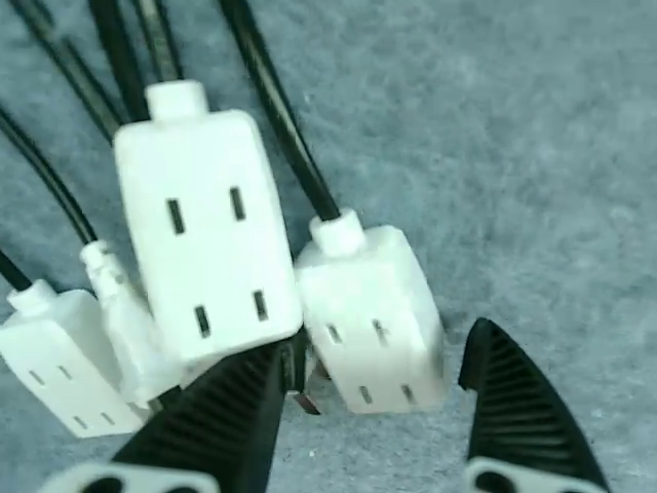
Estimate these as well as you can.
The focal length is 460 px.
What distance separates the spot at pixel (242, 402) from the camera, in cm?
9.4 cm
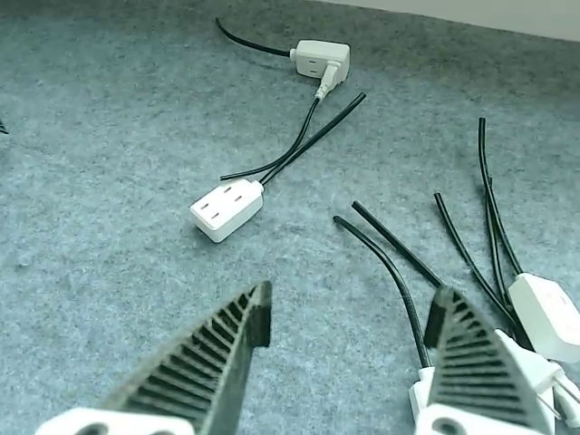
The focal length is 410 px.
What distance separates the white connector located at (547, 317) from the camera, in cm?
23.0 cm
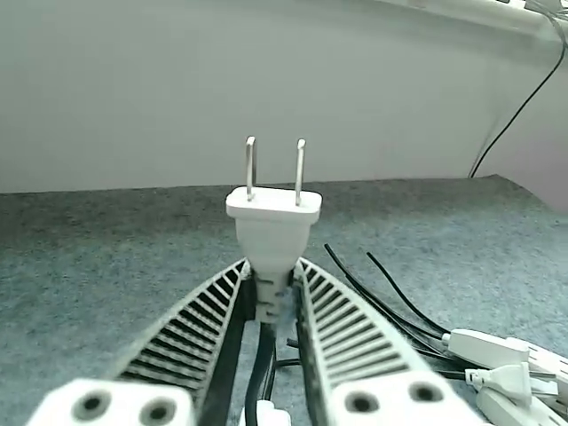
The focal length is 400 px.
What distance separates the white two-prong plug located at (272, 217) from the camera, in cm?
10.6 cm
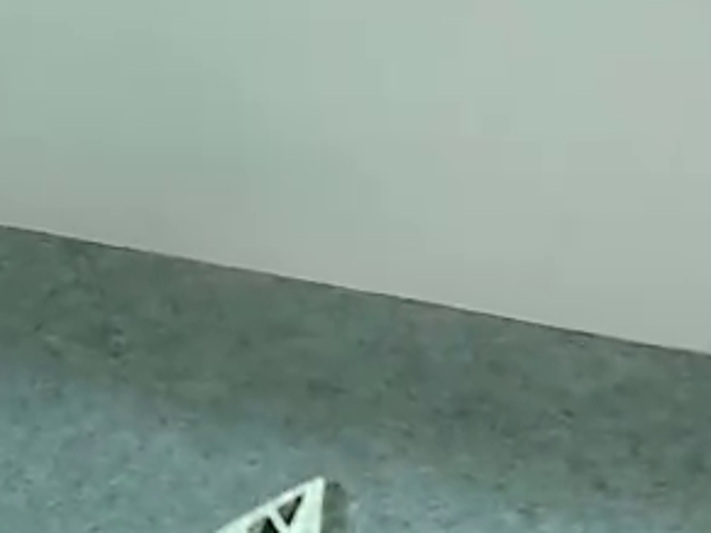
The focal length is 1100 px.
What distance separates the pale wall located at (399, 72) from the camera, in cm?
47.5 cm
